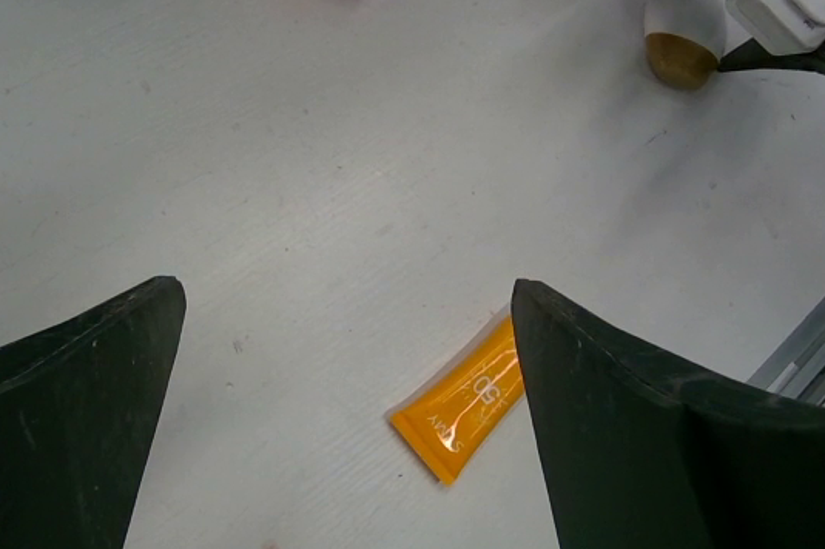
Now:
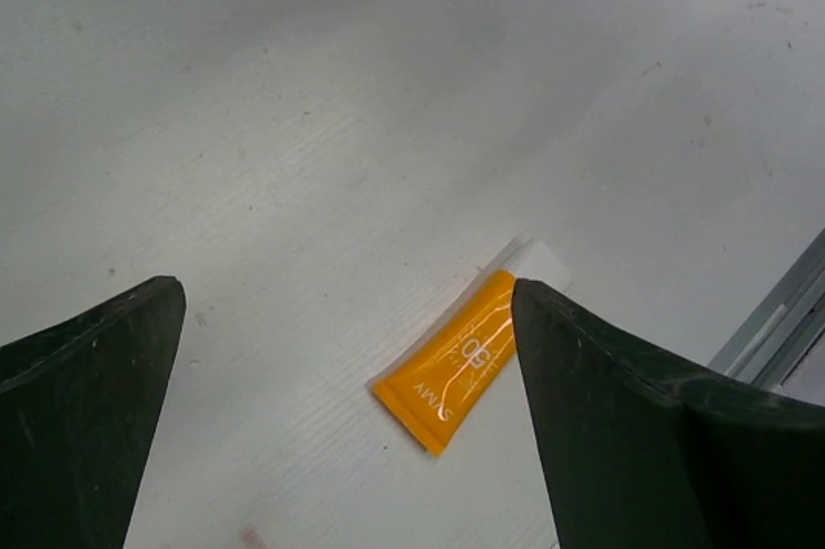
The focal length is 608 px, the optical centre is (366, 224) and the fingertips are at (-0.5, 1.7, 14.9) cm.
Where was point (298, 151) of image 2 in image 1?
[331, 200]
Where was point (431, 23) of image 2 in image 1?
[452, 92]
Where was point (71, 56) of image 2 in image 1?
[140, 112]
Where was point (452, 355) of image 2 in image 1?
[465, 391]
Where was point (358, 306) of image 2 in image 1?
[379, 341]
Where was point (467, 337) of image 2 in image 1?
[478, 375]
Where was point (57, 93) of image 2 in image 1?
[126, 143]
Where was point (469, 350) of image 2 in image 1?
[480, 387]
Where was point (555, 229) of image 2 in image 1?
[566, 279]
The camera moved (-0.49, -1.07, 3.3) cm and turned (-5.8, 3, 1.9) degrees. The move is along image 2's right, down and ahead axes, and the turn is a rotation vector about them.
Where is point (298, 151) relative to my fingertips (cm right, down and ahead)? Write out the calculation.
Match in image 1: (331, 200)
Lens distortion: small
With the camera's turn undone = (331, 200) rotated by (5.8, -3, -1.9) degrees = (297, 139)
Disparity in y = 139 - 151 = -12 px
Pixels from centre = 139 - 224 = -85 px
Depth = (focal length * move down - pixels from centre * move ahead) / disparity = (608 * (-1.07) - (-85) * 3.3) / (-12) = (-650.56 - (-280.5)) / (-12) = -370.06 / (-12) = 30.8 cm
Right of the camera = (x - centre x) * depth / focal length = (298 - 366) * 30.8 / 608 = -3.4 cm
Down from the camera = (y - centre y) * depth / focal length = (151 - 224) * 30.8 / 608 = -3.7 cm
Offset = (right, down, depth) - fingertips = (-3.4, -3.7, 30.8) - (-0.5, 1.7, 14.9) = (-2.9, -5.4, 15.9) cm
Between the fingers? no
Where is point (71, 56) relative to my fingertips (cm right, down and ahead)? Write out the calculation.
Match in image 1: (140, 112)
Lens distortion: small
With the camera's turn undone = (140, 112) rotated by (5.8, -3, -1.9) degrees = (92, 52)
Disparity in x = 92 - 71 = 21 px
Pixels from centre = 92 - 366 = -274 px
Depth = (focal length * move right - pixels from centre * move ahead) / disparity = (608 * (-0.49) - (-274) * 3.3) / 21 = (-297.92 - (-904.2)) / 21 = 606.28 / 21 = 28.9 cm
Right of the camera: about -14.2 cm
Down from the camera: about -8.1 cm
Offset = (right, down, depth) - fingertips = (-14.2, -8.1, 28.9) - (-0.5, 1.7, 14.9) = (-13.7, -9.8, 14.0) cm
Between the fingers? no
